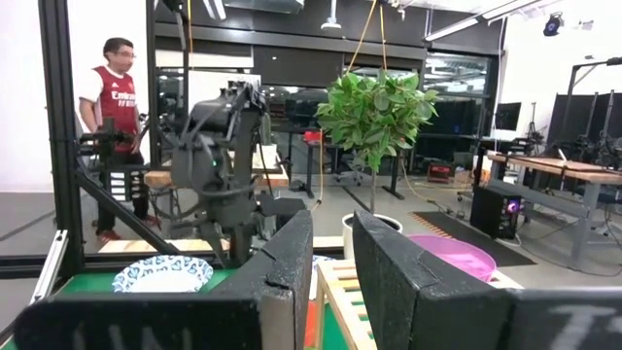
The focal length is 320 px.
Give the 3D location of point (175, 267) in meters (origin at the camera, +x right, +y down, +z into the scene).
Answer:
(-0.242, 0.161, 0.569)

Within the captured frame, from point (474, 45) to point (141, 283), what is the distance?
4.41 meters

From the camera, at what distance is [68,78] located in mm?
633

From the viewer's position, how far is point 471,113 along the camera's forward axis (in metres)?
3.96

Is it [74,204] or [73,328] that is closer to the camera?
[73,328]

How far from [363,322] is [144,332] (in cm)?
29.5

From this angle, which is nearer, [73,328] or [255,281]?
[73,328]

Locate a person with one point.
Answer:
(115,107)

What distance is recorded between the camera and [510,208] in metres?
2.74

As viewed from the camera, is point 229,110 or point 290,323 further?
point 229,110

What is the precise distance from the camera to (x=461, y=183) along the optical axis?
13.157 feet

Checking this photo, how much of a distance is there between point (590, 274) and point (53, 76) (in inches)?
115.83

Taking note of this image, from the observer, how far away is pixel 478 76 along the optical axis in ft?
13.04

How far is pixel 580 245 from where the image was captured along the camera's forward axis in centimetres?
231.3

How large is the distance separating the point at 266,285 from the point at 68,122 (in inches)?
29.85

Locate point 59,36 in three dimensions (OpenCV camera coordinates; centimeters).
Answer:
(-49.0, -27.7, 61.5)

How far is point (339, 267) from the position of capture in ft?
1.25

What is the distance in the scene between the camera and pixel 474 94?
13.131ft
